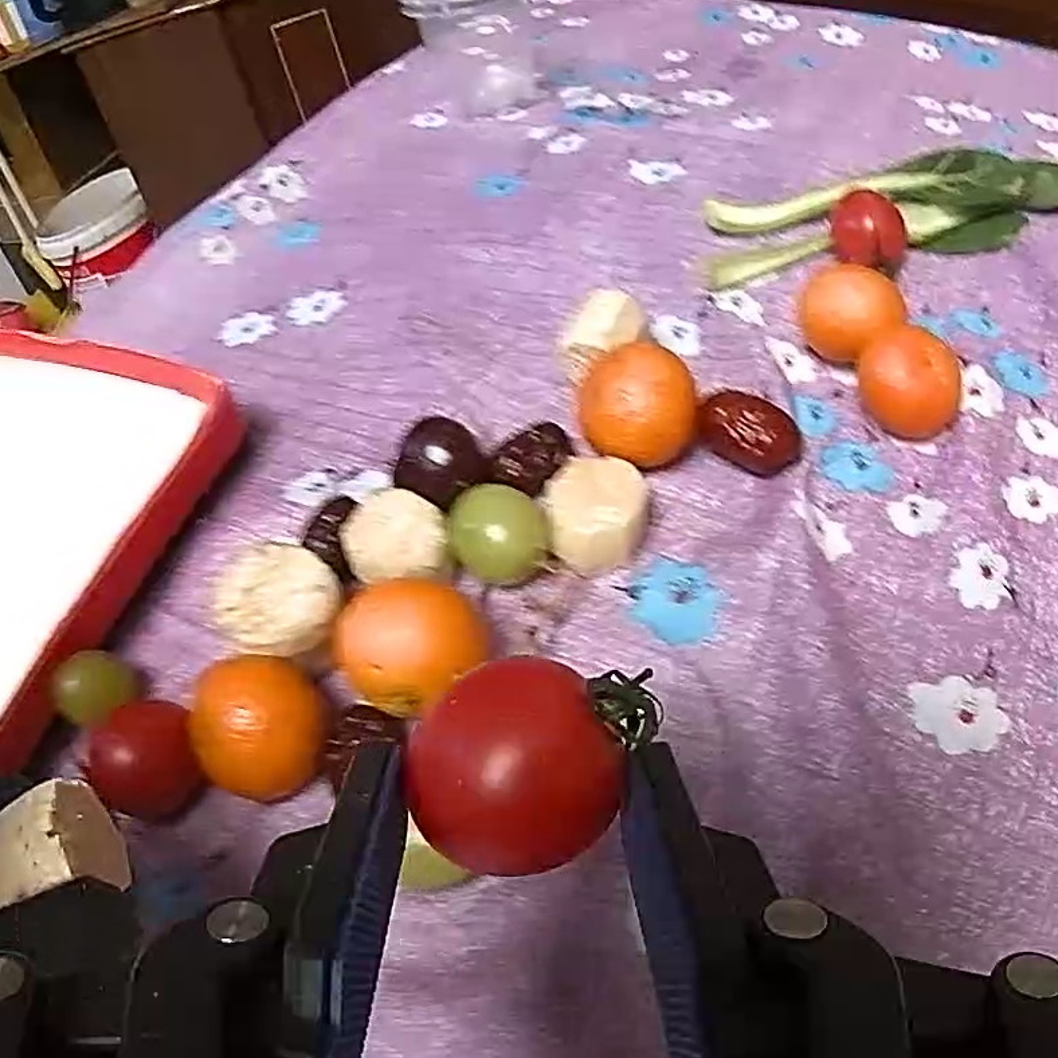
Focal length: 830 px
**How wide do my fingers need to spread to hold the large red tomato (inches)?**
Roughly 1.2 in.

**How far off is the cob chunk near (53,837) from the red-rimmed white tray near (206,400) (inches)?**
Straight line: 7.4 in.

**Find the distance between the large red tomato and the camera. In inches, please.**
About 4.2 in from the camera.

